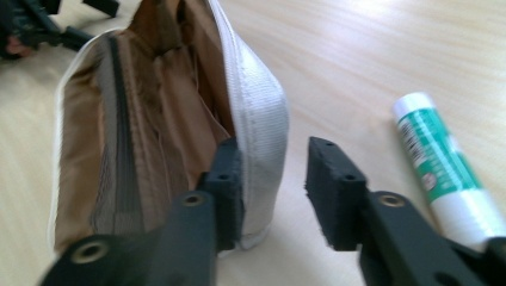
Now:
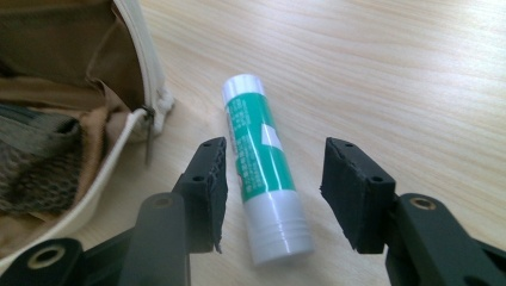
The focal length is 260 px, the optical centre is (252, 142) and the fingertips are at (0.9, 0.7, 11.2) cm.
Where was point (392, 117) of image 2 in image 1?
out of view
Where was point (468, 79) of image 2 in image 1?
out of view
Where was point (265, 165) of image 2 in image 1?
[456, 166]
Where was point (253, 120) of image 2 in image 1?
[437, 131]
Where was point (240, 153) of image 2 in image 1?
[430, 156]
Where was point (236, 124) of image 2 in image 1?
[421, 133]
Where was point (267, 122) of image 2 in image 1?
[450, 133]
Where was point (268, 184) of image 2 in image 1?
[463, 183]
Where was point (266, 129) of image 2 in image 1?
[452, 139]
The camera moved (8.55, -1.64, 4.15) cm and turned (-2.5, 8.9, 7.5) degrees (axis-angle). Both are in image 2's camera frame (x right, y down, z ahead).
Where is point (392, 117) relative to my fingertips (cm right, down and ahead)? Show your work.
In image 1: out of view, so can't triangulate
Estimated depth ≈ 15.8 cm
Right of the camera = (x - centre x) · depth / focal length = (392 - 252) · 15.8 / 260 = 8.5 cm
Down from the camera = (y - centre y) · depth / focal length = (117 - 142) · 15.8 / 260 = -1.5 cm
From the fingertips = (right, down, depth) - fingertips = (8.5, -1.5, 15.8) - (0.9, 0.7, 11.2) = (7.6, -2.2, 4.6) cm
Between the fingers? no
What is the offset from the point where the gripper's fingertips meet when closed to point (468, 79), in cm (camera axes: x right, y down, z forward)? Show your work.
In image 1: out of view, so can't triangulate
Estimated depth ≈ 16.8 cm
Right of the camera ≈ 14.1 cm
Down from the camera ≈ -4.2 cm
From the fingertips = (right, down, depth) - fingertips = (14.1, -4.2, 16.8) - (0.9, 0.7, 11.2) = (13.2, -4.9, 5.6) cm
Between the fingers? no
